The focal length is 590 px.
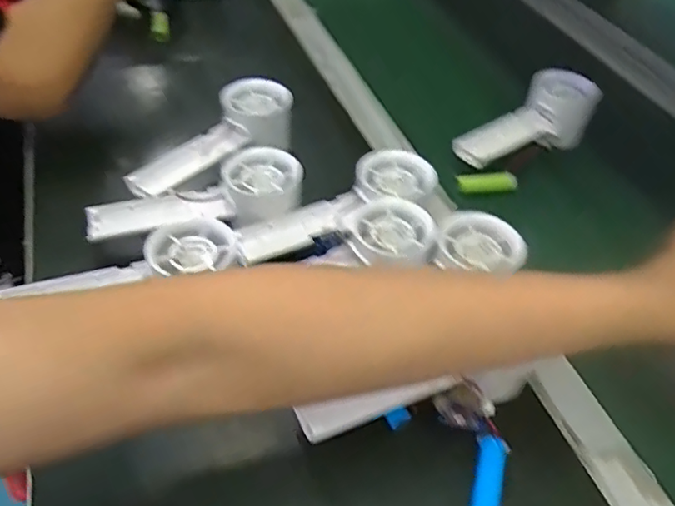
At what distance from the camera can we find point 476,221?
0.410 metres

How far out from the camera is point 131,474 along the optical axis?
0.440 metres

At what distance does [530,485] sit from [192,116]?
1.807ft

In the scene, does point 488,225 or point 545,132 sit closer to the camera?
point 488,225

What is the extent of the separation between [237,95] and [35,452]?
14.50 inches

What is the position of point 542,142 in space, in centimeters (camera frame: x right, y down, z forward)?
(19.2, -10.4, 55.0)

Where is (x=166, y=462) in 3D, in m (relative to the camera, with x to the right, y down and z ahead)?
(-0.132, 0.162, 0.453)

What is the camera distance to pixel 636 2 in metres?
1.086

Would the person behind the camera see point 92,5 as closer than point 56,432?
No

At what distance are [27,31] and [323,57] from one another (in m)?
0.297

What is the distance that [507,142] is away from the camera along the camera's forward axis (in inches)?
21.59

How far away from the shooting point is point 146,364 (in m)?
0.233

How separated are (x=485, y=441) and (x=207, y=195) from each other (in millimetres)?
263

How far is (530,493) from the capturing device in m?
0.538

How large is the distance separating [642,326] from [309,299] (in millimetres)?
167

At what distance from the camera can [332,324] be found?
26.1 cm

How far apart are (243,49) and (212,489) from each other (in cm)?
52.3

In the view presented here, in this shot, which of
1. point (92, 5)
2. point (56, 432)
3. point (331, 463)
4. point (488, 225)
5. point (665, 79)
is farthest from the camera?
point (665, 79)

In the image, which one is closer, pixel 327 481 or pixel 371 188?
pixel 371 188

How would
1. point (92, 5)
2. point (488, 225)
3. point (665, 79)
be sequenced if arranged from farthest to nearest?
point (665, 79) → point (92, 5) → point (488, 225)

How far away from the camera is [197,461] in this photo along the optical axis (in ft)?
1.528

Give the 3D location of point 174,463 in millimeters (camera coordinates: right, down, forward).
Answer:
(-127, 165, 457)

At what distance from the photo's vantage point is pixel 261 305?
25.0cm
